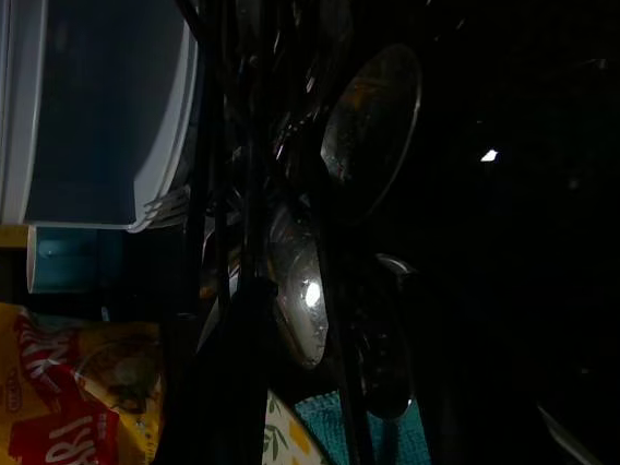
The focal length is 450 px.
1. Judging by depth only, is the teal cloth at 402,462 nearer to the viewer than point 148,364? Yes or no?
Yes.
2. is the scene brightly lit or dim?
very dim
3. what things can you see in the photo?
some metal spoons, a fork, a pale container, a yellow and red packet, a teal cloth and part of a leaf-patterned item.
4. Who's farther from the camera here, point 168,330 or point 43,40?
point 168,330
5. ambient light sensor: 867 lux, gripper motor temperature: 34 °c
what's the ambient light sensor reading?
867 lux
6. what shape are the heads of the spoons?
oval
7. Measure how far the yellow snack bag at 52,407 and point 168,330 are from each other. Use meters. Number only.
0.088
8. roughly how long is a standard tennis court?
a standard tennis court is about 23.8 metres long.
